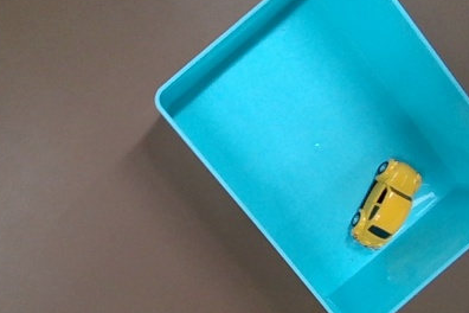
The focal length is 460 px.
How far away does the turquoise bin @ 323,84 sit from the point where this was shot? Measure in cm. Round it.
Approximately 53 cm
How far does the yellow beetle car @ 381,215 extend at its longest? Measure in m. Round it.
Approximately 0.10 m
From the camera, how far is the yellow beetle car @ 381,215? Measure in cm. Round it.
Approximately 51 cm
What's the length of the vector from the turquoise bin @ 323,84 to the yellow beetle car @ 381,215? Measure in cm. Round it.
Approximately 16 cm
